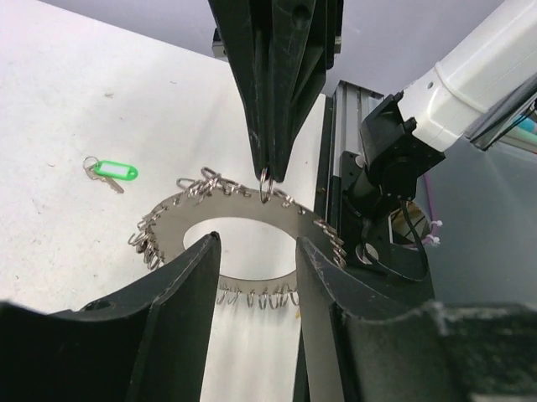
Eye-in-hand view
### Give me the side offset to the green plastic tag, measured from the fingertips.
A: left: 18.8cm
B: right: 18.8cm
A

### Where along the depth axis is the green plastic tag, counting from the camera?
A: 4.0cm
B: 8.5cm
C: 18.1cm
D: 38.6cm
D

